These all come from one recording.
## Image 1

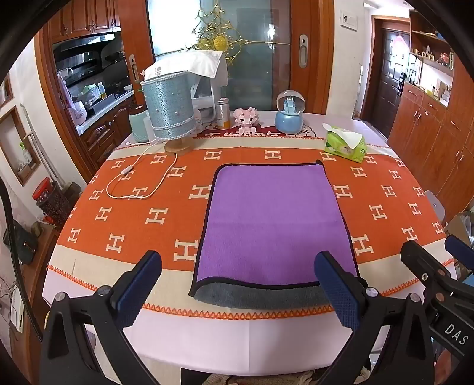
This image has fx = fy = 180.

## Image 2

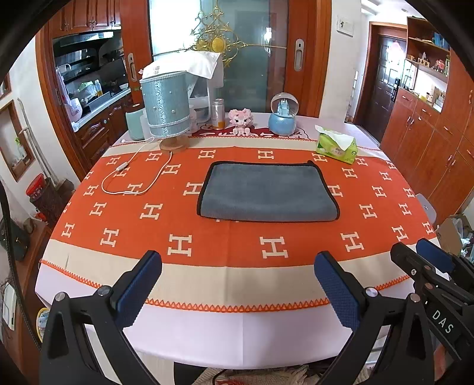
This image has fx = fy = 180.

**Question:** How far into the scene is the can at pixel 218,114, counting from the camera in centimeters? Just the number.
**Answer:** 59.9

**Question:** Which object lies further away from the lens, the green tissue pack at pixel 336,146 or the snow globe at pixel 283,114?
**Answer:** snow globe

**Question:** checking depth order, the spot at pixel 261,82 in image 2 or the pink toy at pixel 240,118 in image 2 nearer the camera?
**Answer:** pink toy at pixel 240,118 in image 2

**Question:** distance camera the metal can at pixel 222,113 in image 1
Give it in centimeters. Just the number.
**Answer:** 58.8

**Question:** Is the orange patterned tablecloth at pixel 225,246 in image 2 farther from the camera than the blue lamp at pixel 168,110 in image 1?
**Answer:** nope

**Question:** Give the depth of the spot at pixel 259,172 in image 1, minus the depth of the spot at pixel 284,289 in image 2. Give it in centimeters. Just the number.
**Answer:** 18.0

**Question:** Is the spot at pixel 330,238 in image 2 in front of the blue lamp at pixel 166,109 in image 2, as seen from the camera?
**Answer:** yep

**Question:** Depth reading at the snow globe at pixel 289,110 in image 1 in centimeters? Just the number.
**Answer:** 54.5

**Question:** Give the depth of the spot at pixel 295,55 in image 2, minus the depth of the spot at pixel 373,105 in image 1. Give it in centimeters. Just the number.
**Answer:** -167.1

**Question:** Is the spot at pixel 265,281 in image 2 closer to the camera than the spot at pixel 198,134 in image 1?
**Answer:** yep

